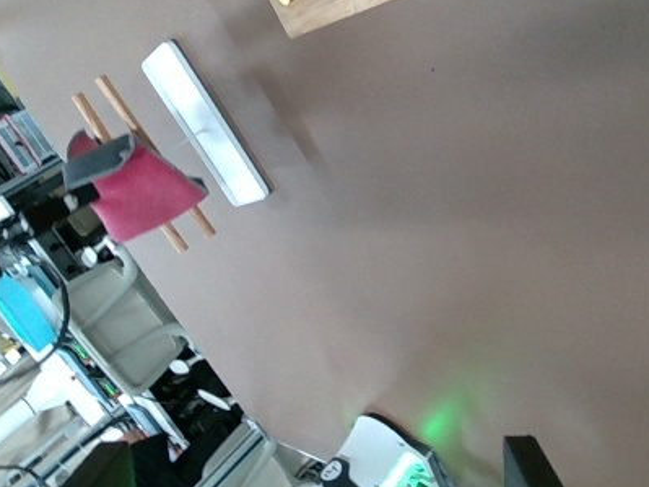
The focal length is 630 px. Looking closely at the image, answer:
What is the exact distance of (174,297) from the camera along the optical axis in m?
1.450

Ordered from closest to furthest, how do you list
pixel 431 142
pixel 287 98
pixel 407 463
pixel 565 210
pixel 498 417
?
pixel 565 210 → pixel 431 142 → pixel 287 98 → pixel 498 417 → pixel 407 463

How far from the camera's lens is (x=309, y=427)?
1.345m

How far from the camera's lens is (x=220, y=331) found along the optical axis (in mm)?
1363

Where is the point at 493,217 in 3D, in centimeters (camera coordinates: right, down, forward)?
(16.2, -2.5, 59.3)

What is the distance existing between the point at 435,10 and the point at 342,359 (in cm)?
64.9

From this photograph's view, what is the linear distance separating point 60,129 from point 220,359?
607 mm

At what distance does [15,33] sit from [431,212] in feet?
2.948

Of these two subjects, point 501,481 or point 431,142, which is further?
point 501,481

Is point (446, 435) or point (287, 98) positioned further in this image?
point (446, 435)

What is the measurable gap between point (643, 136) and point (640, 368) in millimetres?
252

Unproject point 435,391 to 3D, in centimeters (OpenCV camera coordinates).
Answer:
(15.6, 20.7, 88.2)

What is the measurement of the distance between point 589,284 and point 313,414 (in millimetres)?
825

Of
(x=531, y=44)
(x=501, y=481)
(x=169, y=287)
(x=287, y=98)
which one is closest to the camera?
(x=531, y=44)

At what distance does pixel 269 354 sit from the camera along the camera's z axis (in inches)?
49.14

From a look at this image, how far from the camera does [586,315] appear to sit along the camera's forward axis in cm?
58.5

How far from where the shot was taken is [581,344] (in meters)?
0.616

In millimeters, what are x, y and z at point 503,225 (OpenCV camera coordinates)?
(171, -17, 591)

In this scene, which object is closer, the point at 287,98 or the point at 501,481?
the point at 287,98

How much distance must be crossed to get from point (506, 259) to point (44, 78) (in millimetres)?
956

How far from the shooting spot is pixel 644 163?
450 mm

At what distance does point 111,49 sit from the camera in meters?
0.929

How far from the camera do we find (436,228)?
661 mm
